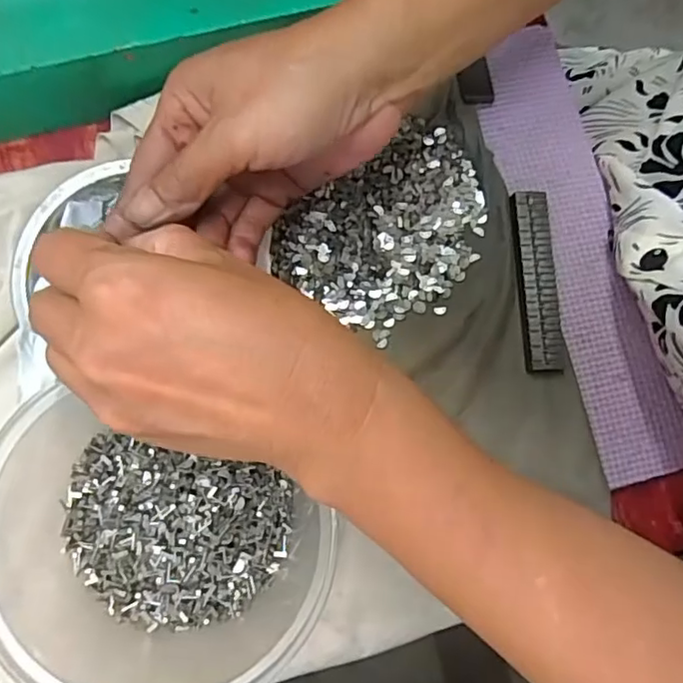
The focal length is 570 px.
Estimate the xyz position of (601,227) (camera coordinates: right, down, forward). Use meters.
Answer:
(0.147, -0.065, 0.325)

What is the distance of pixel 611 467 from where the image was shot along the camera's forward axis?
307 mm

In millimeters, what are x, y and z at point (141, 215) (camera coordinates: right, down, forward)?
(-81, -51, 231)

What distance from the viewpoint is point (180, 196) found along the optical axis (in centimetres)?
22.8

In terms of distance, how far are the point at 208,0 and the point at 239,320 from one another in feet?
0.67

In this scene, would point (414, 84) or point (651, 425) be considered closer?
point (414, 84)

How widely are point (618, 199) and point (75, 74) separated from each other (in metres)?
0.29

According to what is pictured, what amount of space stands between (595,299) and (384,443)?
20.0 centimetres

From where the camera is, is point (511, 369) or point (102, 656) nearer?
point (102, 656)

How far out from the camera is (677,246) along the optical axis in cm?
26.5

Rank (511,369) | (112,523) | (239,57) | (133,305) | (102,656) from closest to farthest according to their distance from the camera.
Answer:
1. (133,305)
2. (239,57)
3. (102,656)
4. (112,523)
5. (511,369)

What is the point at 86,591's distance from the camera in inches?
10.44

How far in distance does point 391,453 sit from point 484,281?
0.539 feet

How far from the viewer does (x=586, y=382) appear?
313 mm

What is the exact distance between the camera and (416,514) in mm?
181

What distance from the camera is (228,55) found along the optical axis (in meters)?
0.22

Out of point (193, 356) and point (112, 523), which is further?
point (112, 523)

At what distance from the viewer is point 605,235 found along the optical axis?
1.065ft

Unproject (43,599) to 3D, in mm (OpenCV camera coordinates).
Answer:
(-127, 110, 245)

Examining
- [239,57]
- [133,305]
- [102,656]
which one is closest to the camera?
[133,305]

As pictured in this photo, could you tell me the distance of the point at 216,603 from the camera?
0.27 meters

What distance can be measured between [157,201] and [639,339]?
26.0cm

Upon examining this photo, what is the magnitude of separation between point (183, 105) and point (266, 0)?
104 mm
